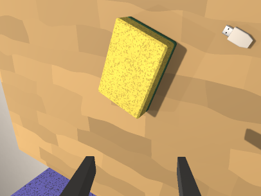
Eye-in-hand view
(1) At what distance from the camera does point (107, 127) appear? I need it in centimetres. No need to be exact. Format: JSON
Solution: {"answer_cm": 32}
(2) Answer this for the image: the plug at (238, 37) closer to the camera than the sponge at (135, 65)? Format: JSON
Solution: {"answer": true}
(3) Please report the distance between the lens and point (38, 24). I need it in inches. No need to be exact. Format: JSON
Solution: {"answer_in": 13}
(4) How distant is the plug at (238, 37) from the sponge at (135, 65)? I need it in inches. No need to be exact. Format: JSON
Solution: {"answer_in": 4}
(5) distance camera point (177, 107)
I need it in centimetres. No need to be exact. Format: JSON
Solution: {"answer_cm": 24}
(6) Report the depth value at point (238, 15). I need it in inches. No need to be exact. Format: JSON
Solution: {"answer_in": 6}
